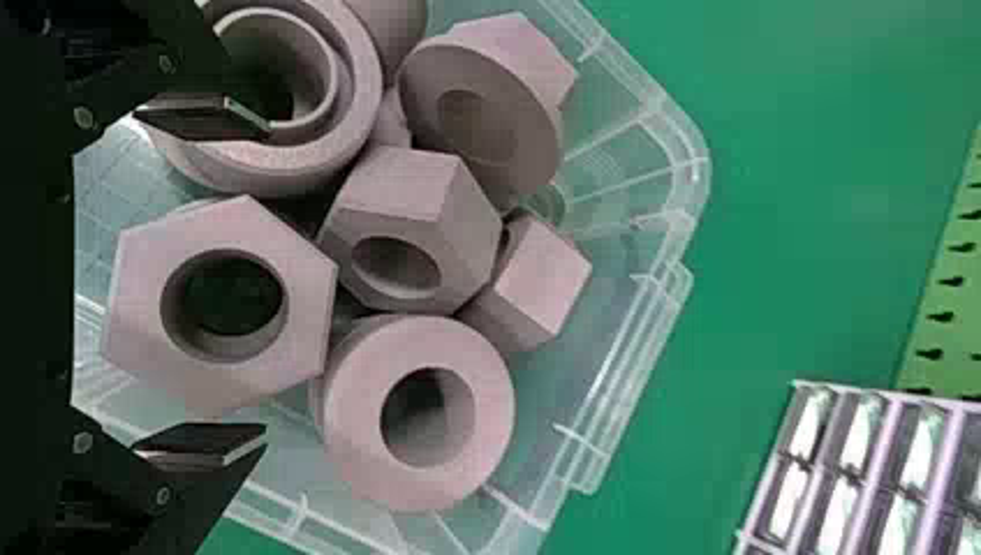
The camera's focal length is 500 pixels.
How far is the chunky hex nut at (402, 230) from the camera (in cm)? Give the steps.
Physical size ≈ 8.9 cm
Opposite edges: (327, 219), (497, 244)
Apparent size = sqrt((497 - 327)^2 + (244 - 219)^2) = 172 px
Distance = focal length * physical size / apparent size = 500 * 8.9 / 172 = 25.9 cm
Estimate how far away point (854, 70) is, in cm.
58.2
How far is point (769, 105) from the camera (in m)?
0.52
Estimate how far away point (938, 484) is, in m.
0.36
